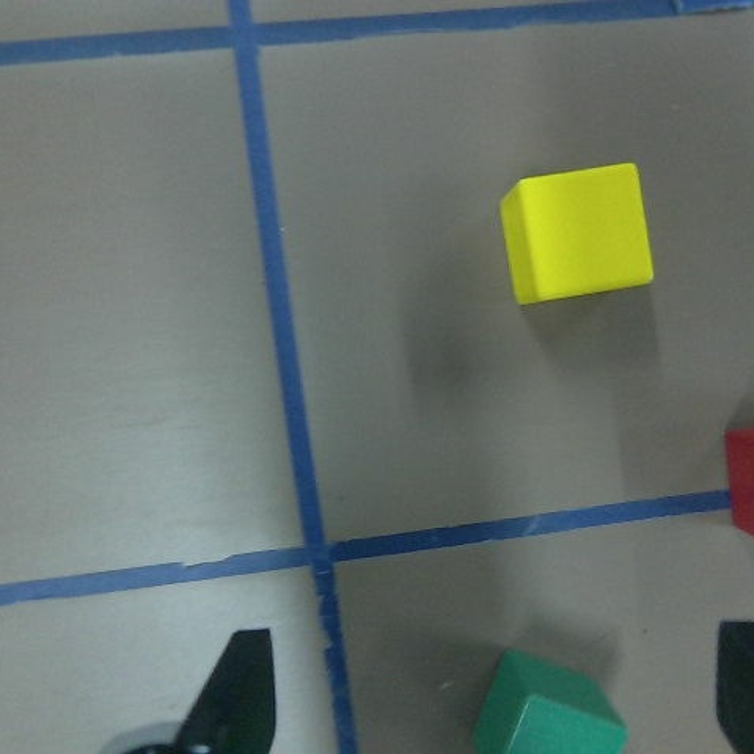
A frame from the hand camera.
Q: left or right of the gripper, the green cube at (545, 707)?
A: For the green cube at (545, 707), it's right.
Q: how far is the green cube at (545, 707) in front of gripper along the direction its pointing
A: That'd be 13.8 cm.
